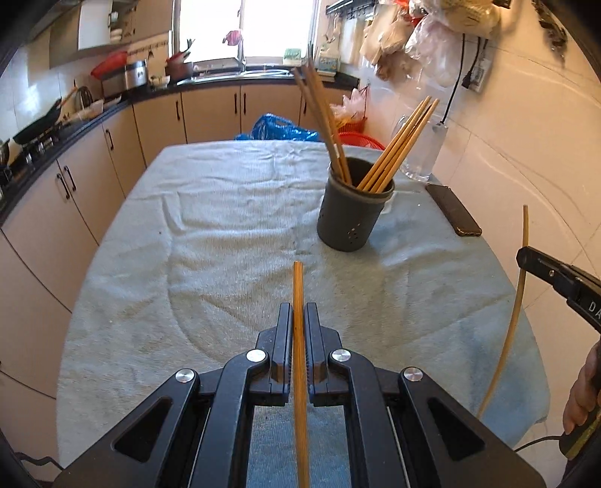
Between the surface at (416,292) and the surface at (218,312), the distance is 0.244 m.
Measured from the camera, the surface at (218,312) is 0.228 m away.
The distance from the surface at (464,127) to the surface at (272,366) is 0.771 m.
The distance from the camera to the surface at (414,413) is 0.045 m.
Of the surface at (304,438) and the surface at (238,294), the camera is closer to the surface at (304,438).
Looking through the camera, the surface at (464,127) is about 0.487 m away.
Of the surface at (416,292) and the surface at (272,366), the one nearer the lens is the surface at (272,366).
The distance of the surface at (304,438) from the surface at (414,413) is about 0.079 m.
